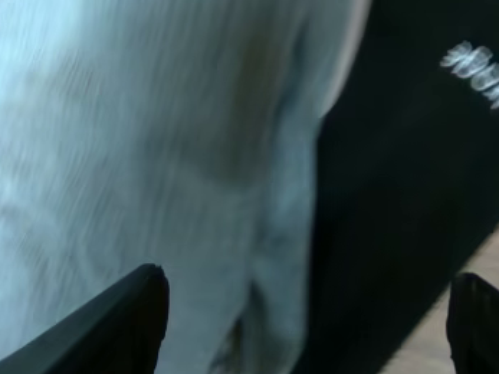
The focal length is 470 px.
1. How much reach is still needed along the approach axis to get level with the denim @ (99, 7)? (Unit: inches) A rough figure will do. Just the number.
3
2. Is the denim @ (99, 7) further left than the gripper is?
yes
